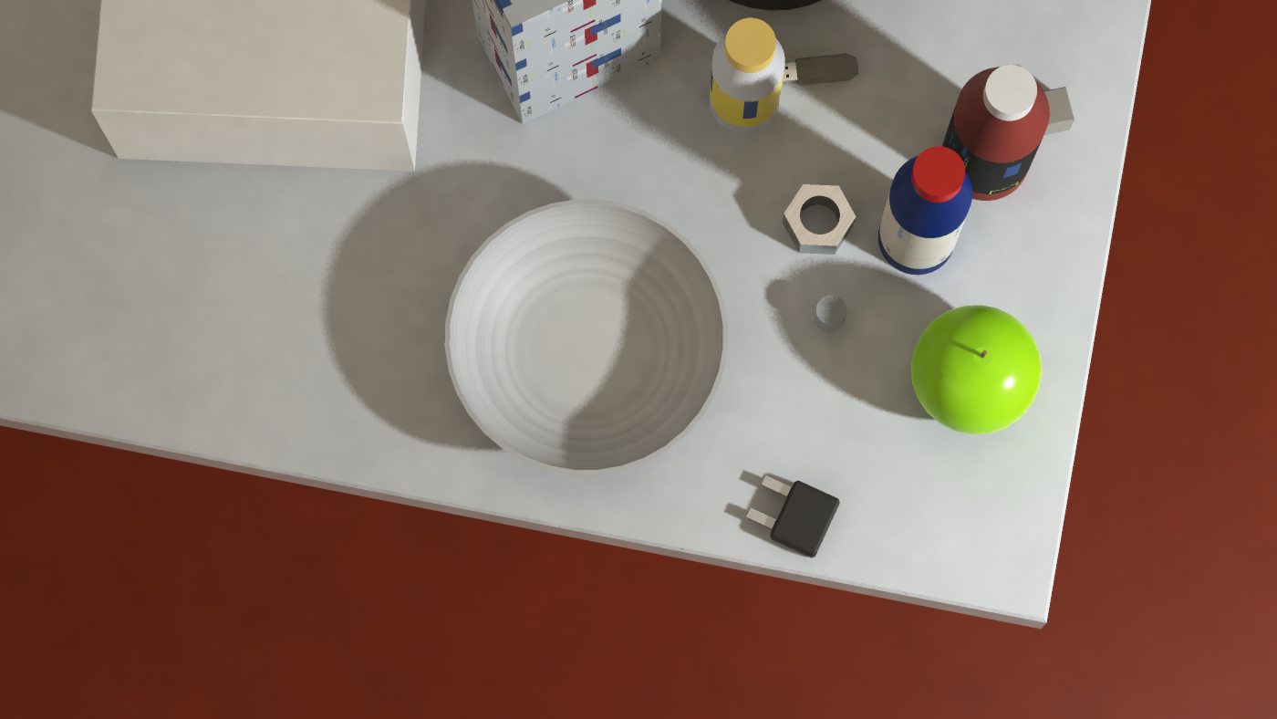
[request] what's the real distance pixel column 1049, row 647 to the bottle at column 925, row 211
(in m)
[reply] 1.02
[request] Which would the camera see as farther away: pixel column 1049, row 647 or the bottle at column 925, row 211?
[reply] pixel column 1049, row 647
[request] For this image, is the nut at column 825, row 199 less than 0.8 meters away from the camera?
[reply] nope
